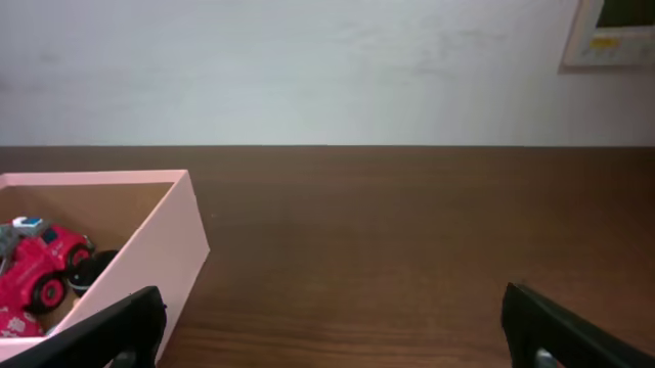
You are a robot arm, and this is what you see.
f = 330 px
Only counting the approach direction, the red toy truck @ 42,248 is forward of the fingertip plane by 17.5 centimetres.
The side of the gripper that the red toy truck @ 42,248 is on is the left.
